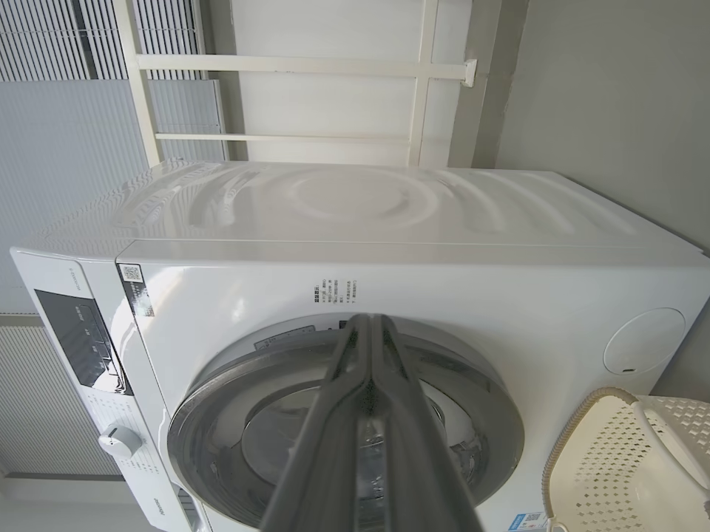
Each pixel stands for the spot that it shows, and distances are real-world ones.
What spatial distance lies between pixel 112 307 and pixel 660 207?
0.693 meters

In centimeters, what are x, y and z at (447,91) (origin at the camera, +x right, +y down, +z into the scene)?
(26.7, -50.3, 102.6)

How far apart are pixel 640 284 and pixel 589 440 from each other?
26.6 cm

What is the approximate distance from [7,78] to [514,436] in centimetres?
138.6

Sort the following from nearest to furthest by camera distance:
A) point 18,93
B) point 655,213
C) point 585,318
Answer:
point 585,318 < point 655,213 < point 18,93

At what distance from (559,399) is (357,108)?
878 mm

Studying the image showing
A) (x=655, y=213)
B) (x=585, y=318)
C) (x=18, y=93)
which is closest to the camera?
(x=585, y=318)

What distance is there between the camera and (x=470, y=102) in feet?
3.176

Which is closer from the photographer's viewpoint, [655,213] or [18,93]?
[655,213]

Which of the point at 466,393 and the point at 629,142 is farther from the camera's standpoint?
the point at 629,142

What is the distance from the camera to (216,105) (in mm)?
976

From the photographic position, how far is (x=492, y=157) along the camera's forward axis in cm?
97.6

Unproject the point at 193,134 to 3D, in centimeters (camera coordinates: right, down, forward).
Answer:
(-43.7, -35.6, 97.2)

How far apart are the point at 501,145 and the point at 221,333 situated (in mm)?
875

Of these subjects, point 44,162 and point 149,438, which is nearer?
point 149,438

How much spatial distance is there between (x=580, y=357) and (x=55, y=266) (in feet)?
1.963

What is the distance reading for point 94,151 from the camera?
3.206 ft

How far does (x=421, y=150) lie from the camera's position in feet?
3.629

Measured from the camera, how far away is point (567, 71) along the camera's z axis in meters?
0.676

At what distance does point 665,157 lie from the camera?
473 millimetres

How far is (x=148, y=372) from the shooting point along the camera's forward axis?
411 millimetres

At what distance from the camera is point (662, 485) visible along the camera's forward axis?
1.600ft

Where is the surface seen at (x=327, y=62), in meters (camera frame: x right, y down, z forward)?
(-0.072, -0.531, 0.930)
